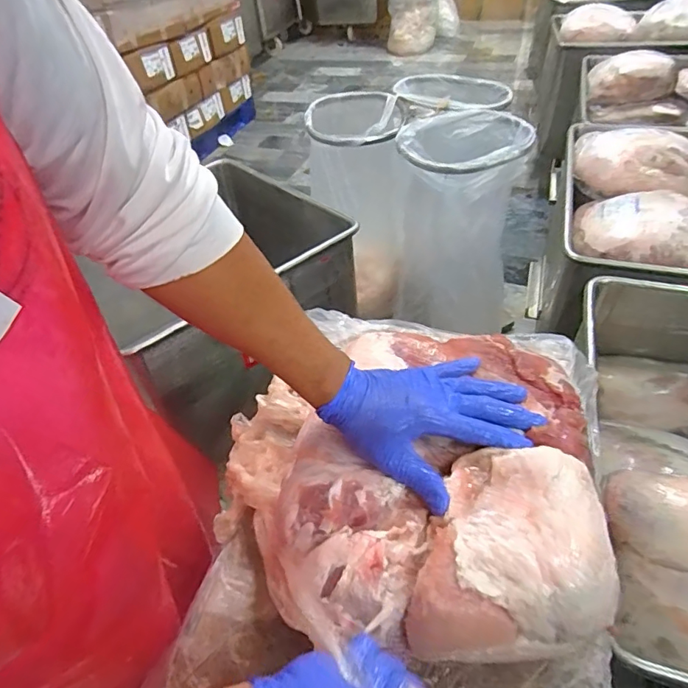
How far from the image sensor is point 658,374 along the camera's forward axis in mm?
968

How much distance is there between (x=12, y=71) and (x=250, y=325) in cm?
22.4

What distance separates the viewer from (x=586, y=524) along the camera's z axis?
403 millimetres

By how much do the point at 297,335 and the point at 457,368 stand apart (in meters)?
0.178

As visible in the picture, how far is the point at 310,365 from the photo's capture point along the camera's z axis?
425 mm

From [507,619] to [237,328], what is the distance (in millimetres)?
300

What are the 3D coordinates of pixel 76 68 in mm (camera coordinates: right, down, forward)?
(-138, -142, 242)

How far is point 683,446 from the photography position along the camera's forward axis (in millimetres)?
878

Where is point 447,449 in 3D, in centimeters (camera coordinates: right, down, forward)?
(9.4, 9.6, 46.4)

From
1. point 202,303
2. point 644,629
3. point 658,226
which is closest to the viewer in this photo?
point 202,303

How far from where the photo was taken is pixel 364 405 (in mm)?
448

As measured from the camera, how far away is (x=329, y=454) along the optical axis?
479 mm

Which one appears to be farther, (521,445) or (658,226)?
(658,226)

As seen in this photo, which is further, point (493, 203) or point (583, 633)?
point (493, 203)

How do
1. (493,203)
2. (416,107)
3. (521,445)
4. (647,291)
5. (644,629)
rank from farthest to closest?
(416,107) → (493,203) → (647,291) → (644,629) → (521,445)

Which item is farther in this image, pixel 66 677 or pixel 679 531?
pixel 679 531

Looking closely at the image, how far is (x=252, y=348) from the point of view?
1.358 feet

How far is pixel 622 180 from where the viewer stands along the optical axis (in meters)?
1.225

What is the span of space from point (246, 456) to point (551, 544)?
1.224 feet

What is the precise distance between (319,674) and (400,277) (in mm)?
1422

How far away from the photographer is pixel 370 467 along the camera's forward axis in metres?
0.459

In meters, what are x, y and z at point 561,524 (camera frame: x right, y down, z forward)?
(0.167, 0.138, 0.397)

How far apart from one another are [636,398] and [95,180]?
0.980 meters
